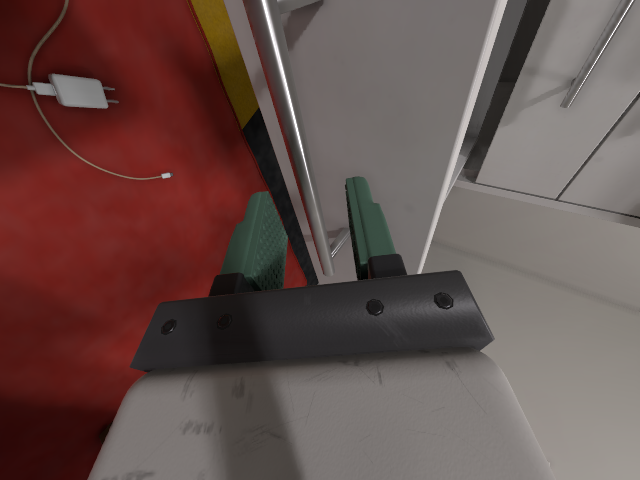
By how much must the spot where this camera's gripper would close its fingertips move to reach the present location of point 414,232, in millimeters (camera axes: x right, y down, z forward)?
(74, 11, 39)

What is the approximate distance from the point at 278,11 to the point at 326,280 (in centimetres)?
30.2

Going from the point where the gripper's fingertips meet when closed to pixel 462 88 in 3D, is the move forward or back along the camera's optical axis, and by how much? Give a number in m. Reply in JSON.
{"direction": "back", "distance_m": 0.035}

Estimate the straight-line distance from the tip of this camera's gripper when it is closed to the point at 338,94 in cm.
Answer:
6.8

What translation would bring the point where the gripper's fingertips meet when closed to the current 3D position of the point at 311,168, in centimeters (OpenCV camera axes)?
(-0.1, -2.4, -0.1)

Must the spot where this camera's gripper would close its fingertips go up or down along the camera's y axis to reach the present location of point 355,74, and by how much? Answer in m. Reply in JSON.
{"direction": "up", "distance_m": 0.068}

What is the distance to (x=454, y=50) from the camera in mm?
89

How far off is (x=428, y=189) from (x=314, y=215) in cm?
7.2

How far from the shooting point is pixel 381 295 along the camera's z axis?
6.3 centimetres

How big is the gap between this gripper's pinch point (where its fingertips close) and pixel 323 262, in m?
0.07

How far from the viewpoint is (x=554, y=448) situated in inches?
32.80

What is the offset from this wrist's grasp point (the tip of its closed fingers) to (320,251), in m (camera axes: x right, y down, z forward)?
(0.004, 0.026, 0.053)

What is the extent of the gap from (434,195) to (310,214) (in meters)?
0.08

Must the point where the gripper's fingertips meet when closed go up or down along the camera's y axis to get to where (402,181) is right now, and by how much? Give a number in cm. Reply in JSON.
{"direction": "up", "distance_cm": 2.1}

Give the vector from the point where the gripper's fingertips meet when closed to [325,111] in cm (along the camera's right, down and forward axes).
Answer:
(0.7, -6.3, 1.1)

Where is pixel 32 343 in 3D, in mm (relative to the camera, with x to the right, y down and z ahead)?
(-560, 202, 444)

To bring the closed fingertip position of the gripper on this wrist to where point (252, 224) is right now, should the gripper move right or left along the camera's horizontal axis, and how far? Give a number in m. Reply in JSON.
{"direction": "left", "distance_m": 0.026}

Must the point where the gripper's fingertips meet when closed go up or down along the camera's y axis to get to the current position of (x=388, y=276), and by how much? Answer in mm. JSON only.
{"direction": "down", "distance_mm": 28}

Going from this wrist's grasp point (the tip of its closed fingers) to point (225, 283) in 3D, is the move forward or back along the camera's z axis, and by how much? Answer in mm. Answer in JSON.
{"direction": "back", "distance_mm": 49}

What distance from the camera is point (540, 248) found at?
112.4 centimetres
